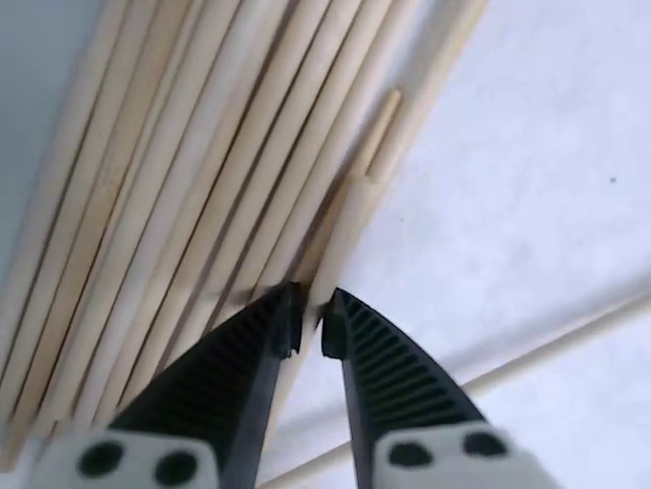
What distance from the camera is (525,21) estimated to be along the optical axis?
92 mm

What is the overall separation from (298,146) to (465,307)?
0.062 metres

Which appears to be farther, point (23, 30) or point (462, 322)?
point (462, 322)

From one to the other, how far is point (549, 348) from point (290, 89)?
0.100 metres

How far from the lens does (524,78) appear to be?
3.83 inches

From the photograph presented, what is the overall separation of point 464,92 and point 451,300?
54 mm

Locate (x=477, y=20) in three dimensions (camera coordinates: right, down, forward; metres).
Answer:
(0.028, -0.045, 0.092)

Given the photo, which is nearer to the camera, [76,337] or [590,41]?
[590,41]

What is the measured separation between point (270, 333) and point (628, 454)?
12.9 centimetres

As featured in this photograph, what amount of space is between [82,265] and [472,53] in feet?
0.349

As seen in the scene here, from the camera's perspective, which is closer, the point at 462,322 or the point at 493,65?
the point at 493,65

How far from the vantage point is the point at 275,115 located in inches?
4.15

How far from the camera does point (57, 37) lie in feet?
0.309

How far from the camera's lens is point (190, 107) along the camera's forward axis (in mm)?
101

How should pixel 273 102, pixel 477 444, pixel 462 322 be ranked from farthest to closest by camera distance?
1. pixel 462 322
2. pixel 273 102
3. pixel 477 444

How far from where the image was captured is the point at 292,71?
0.101m

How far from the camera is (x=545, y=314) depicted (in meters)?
0.125

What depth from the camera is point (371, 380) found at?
0.312 feet

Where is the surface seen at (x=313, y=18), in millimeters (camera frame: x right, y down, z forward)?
(-4, -47, 95)

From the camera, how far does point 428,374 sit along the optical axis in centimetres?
9.6

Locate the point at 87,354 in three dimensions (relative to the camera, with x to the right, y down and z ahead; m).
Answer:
(-0.070, 0.031, 0.131)

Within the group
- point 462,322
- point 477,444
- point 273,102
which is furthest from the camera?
point 462,322

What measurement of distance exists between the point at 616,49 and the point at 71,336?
152 millimetres
